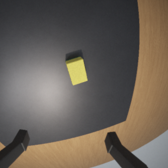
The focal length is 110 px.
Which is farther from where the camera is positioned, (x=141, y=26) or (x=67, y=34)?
(x=141, y=26)

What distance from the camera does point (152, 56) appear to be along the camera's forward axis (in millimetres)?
1397

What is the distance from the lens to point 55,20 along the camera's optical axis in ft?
1.046

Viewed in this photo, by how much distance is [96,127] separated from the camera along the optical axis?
0.701 metres

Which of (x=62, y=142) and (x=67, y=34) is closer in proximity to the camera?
(x=67, y=34)

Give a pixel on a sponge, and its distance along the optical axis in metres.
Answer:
(76, 70), 0.399 metres

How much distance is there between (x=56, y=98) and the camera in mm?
484

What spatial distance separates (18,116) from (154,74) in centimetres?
191.7

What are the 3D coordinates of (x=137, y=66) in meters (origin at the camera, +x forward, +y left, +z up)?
(0.526, -0.277, 0.091)

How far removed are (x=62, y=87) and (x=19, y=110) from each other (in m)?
0.247

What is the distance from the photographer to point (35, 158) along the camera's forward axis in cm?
204.3

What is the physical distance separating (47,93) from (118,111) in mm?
458

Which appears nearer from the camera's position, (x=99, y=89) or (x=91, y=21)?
(x=91, y=21)

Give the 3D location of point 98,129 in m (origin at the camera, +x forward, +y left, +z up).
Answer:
(0.721, -0.107, -0.312)

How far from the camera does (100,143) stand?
2300mm

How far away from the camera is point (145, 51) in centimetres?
131.4

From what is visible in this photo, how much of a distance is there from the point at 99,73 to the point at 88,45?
0.134m

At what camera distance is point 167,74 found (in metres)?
1.753
